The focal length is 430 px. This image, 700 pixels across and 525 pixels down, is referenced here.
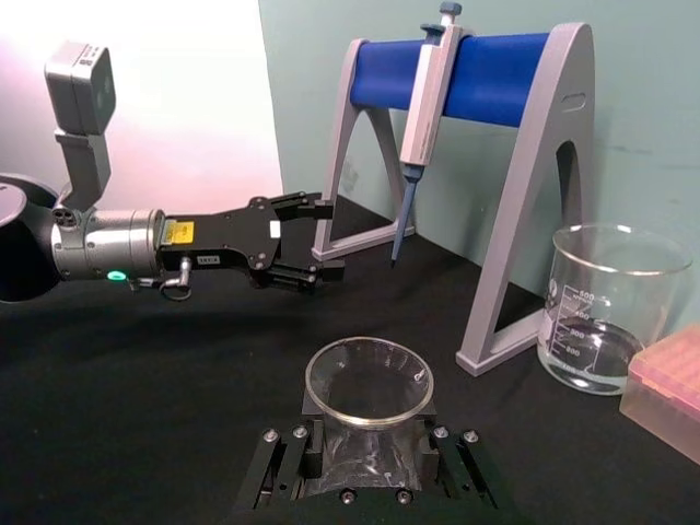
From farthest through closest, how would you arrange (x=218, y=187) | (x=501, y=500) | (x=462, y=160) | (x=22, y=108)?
(x=218, y=187) > (x=22, y=108) > (x=462, y=160) > (x=501, y=500)

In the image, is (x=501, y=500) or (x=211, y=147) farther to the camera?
(x=211, y=147)

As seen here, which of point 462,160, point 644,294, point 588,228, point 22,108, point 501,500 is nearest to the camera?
point 501,500

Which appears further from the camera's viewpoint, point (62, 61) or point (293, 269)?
point (293, 269)

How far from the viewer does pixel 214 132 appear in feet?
3.36

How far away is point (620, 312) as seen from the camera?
0.31 metres

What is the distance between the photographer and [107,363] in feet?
1.35

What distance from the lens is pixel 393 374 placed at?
0.18 m

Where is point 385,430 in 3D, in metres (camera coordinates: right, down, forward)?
(0.013, 0.057, 0.147)

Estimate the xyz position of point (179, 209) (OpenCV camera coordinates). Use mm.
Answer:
(-416, -133, 1069)

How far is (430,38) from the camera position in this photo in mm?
363

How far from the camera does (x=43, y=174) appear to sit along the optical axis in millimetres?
918

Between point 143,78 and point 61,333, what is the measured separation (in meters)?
0.67

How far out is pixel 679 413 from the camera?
0.953 ft

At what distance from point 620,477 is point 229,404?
0.29m

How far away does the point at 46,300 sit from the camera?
1.732 feet

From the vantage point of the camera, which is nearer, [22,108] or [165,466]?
[165,466]

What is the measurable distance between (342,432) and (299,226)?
577mm

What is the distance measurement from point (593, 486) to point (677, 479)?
56 mm

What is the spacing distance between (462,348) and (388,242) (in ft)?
0.92

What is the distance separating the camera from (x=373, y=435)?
14.7cm

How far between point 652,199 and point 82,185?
1.449 feet

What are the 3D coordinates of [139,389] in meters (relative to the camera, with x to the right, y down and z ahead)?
(-0.183, 0.112, 0.377)
